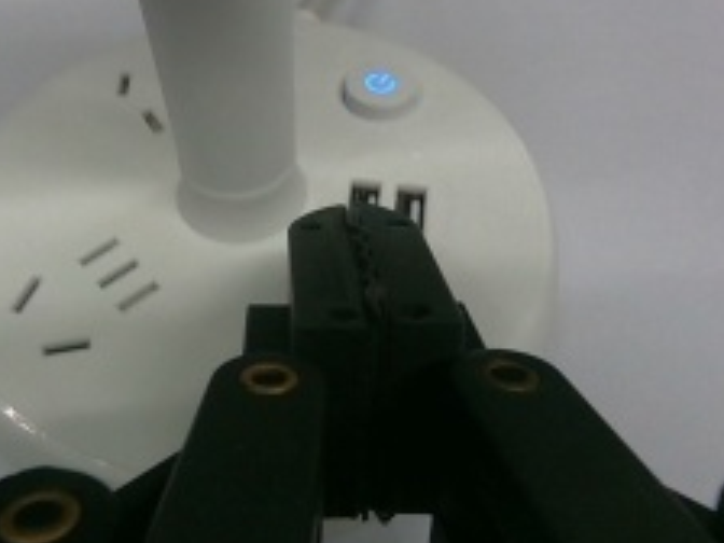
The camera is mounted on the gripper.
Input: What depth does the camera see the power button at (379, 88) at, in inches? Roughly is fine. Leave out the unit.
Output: 6
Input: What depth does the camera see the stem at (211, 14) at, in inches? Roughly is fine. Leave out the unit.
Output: 3
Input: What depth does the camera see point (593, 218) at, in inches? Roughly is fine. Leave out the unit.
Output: 7
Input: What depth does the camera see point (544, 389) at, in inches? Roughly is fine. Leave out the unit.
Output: 3
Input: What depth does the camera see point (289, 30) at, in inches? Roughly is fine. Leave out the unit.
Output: 4
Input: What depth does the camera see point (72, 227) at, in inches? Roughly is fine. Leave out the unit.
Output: 5
